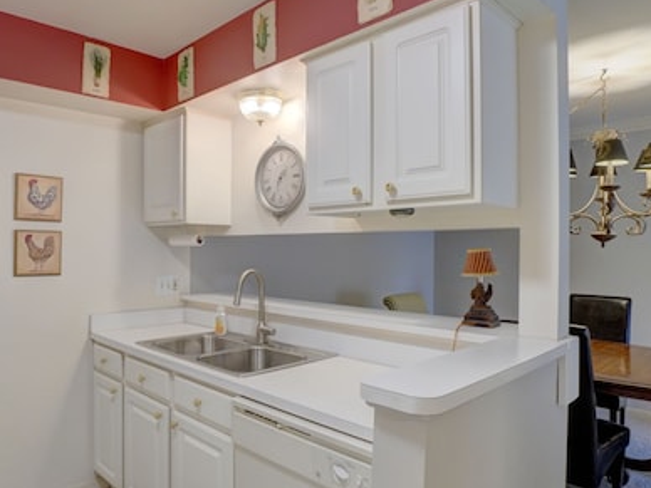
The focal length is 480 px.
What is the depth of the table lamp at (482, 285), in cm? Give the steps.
Endpoints: (482, 248), (481, 327)
Actual size ~ 31.3 cm
Size in pixels = sqrt((482 - 481)**2 + (327 - 248)**2) = 79 px
Depth = focal length * actual size / size in pixels = 480 * 31.3 / 79 = 190.2 cm
